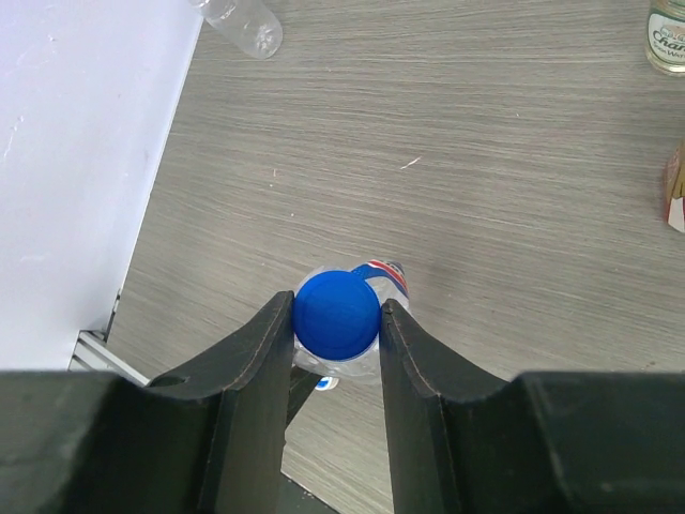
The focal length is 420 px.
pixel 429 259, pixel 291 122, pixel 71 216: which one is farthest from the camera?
pixel 71 216

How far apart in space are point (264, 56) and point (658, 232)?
503mm

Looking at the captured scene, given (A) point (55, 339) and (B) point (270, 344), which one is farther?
(A) point (55, 339)

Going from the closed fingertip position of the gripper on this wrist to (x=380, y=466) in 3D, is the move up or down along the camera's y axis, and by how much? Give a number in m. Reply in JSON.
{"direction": "down", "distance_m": 0.191}

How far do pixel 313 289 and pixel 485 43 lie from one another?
0.396 meters

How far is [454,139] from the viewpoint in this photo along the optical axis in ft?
1.396

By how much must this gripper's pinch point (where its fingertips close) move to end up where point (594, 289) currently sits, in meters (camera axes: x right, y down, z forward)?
(0.212, 0.010, 0.197)

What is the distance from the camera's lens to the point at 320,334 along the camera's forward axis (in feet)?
0.455

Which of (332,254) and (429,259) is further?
(332,254)

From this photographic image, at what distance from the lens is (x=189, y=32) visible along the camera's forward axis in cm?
71.1

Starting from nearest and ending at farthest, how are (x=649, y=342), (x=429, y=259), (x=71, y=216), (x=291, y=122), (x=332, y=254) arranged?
(x=649, y=342) < (x=429, y=259) < (x=332, y=254) < (x=291, y=122) < (x=71, y=216)

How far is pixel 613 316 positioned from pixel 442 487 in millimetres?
341

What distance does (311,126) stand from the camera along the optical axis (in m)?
0.520

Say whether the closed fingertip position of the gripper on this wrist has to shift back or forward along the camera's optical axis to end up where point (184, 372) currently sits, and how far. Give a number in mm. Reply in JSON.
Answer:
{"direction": "back", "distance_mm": 69}

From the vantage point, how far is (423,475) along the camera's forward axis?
2.78 inches

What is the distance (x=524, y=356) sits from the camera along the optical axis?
1.200 feet

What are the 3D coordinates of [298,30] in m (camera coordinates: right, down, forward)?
(-0.061, -0.301, 0.555)

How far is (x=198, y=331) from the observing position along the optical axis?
56.7 centimetres

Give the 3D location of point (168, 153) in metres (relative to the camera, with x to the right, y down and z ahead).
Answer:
(-0.276, -0.162, 0.656)

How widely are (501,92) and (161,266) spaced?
512 mm

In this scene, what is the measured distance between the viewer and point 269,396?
9.9 cm

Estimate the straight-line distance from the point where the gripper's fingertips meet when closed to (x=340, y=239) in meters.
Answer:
0.329

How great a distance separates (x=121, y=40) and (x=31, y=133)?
0.631ft

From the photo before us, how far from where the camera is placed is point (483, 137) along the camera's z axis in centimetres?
41.1

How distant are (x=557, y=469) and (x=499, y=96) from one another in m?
0.435

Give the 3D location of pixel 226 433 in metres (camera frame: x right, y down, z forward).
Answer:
(-0.018, 0.027, 0.064)
